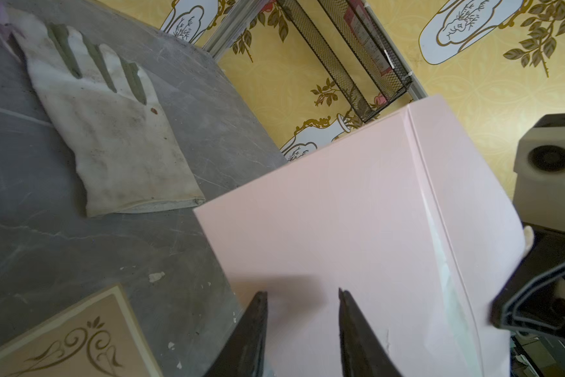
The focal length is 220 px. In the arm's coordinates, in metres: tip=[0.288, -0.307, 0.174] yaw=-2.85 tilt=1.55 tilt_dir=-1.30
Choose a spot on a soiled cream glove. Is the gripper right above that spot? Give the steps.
Soiled cream glove: at (96, 92)
Spot straight below the gripper: (297, 304)
Gap right in the image ~ -0.199 m
Gap up in the image ~ 0.213 m
Image right, in the arm's axes = (cos(yaw), sin(yaw)) = (cos(-2.85), sin(-2.85)) = (-0.958, -0.287)
Image up, in the arm's axes = (-sin(yaw), cos(yaw)) = (0.287, -0.958)
Move = gap right * image right + gap up * image up = -0.199 * (-0.958, -0.287) + 0.213 * (0.287, -0.958) = (0.252, -0.147) m
New position = tip + move = (0.288, -0.307) + (0.252, -0.147) = (0.540, -0.454) m
Distance to move = sqrt(0.252**2 + (-0.147)**2) = 0.292 m
Lined up (within 0.02 m)? 0.292 >= 0.02, so no
